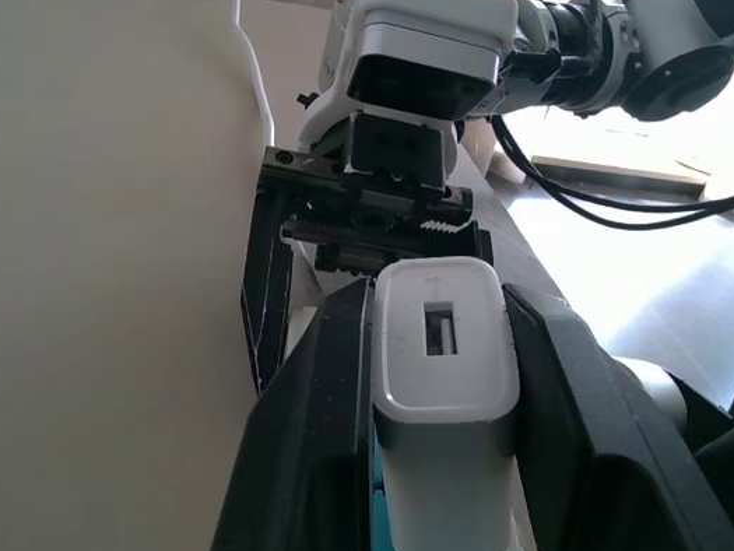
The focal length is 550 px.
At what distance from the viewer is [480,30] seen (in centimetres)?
14.9

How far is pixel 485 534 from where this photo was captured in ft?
0.321

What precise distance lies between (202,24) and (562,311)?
0.482 m

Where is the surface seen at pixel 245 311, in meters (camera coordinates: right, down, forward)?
(-0.039, 0.011, 0.178)

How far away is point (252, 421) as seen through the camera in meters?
0.067

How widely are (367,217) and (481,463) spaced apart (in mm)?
131

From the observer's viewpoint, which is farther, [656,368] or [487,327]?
[656,368]

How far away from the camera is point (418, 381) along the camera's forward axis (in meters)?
0.082

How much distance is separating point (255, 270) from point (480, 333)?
0.356 feet

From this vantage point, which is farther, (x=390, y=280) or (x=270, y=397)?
(x=390, y=280)

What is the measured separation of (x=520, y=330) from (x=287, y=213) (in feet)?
0.415

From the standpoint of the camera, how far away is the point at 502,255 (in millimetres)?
301

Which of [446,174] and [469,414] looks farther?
[446,174]

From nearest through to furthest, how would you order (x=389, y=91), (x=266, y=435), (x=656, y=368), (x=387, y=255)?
1. (x=266, y=435)
2. (x=389, y=91)
3. (x=387, y=255)
4. (x=656, y=368)

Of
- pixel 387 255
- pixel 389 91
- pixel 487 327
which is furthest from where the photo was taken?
pixel 387 255

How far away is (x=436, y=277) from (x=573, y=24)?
245 mm

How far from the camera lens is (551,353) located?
0.237 ft

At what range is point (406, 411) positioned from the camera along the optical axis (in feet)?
0.257

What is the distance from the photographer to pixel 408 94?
0.171 meters

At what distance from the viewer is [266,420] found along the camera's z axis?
0.067 meters

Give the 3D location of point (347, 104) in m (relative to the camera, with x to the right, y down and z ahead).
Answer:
(-0.007, -0.060, 0.192)

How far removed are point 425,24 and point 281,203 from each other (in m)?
0.077

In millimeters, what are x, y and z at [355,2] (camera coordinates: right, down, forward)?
(-3, -78, 154)
